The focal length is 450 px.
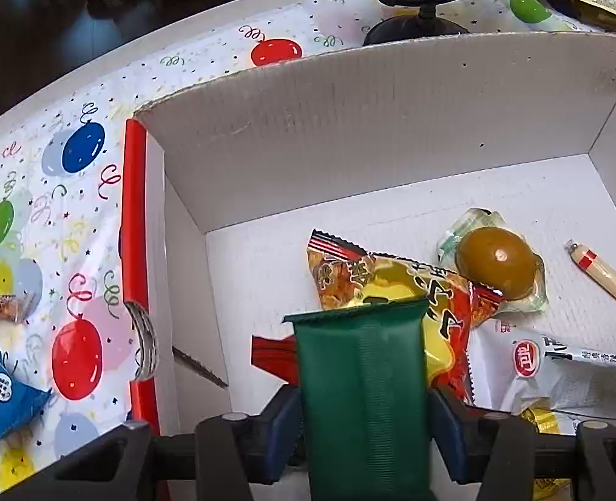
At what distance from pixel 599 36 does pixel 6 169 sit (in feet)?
1.47

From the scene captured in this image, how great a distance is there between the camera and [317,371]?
0.15 meters

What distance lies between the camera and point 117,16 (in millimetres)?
1753

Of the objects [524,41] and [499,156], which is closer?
[524,41]

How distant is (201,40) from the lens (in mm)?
375

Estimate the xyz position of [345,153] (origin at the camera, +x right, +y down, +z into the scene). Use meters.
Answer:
(0.019, -0.052, 0.241)

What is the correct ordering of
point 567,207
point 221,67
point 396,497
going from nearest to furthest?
point 396,497 → point 567,207 → point 221,67

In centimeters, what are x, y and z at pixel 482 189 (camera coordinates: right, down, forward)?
(10.8, -4.0, 26.7)

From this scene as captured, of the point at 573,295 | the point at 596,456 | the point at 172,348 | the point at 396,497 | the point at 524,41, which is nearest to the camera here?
the point at 596,456

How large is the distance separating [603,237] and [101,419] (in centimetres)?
32.5

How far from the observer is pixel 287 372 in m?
0.18

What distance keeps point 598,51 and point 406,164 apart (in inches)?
5.17

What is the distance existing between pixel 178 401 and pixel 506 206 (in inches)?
8.49

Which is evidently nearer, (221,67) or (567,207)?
(567,207)

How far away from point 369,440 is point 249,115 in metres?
0.15

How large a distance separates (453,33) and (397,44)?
0.17 meters

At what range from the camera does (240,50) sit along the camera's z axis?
359mm

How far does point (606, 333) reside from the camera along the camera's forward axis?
216 mm

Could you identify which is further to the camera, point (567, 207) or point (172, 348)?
point (567, 207)

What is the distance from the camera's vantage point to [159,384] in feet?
0.46

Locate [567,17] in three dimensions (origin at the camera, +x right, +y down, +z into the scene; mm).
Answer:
(243, -236, 349)

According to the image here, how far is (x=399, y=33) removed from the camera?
0.32 metres

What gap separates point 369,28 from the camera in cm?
35.4
